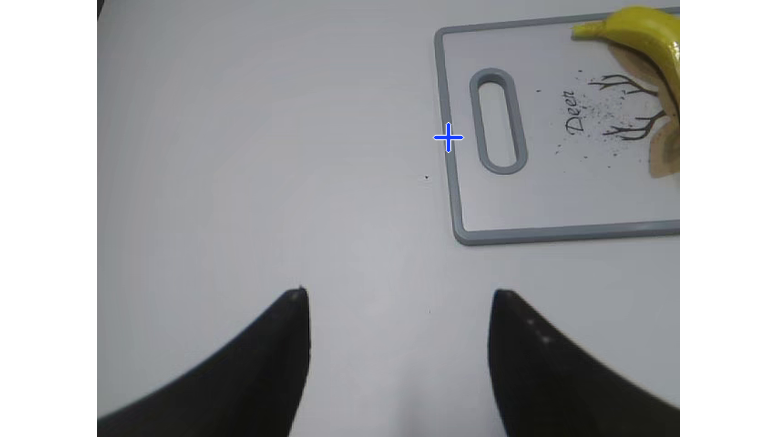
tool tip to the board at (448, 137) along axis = 29.2 centimetres
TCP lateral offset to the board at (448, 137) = right: 4.6 centimetres
